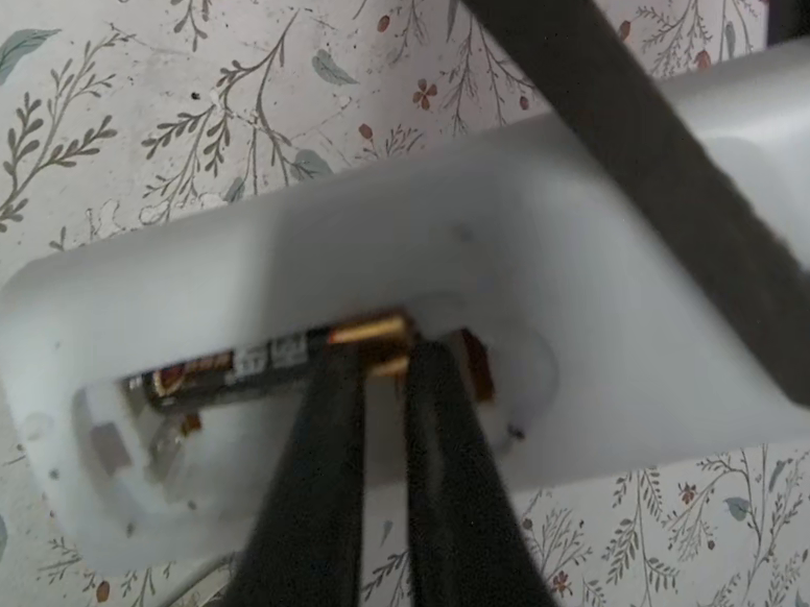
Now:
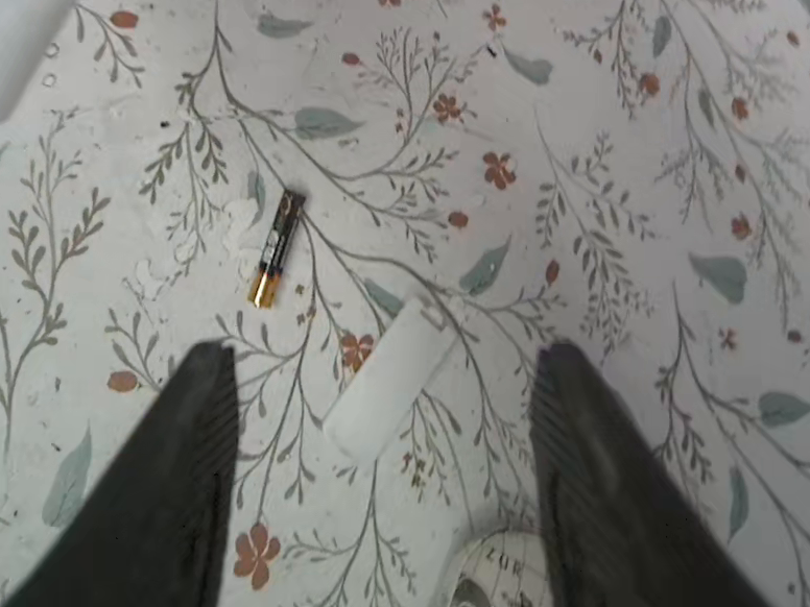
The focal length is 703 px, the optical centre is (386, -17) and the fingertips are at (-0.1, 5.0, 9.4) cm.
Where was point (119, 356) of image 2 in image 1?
[49, 271]
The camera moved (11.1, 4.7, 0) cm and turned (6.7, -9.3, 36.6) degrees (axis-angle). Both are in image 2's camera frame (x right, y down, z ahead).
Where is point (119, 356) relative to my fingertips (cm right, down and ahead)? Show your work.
Same point in image 1: (49, 271)
Lens distortion: small
With the camera's turn undone = (49, 271) rotated by (-6.7, 9.3, -36.6) degrees = (419, 470)
Disparity in x = 419 − 119 = 300 px
Pixels from centre = 419 − 386 = 33 px
Depth = (focal length × move right − pixels from centre × move ahead) ÷ disparity = (703 × 11.1 − 33 × 0) ÷ 300 = (7803.3 − 0) ÷ 300 = 7803.3 ÷ 300 = 26.0 cm
Right of the camera ≈ -9.9 cm
Down from the camera ≈ 13.0 cm
From the fingertips = (right, down, depth) − fingertips = (-9.9, 13.0, 26.0) − (-0.1, 5.0, 9.4) = (-9.8, 8.0, 16.6) cm
Between the fingers? no
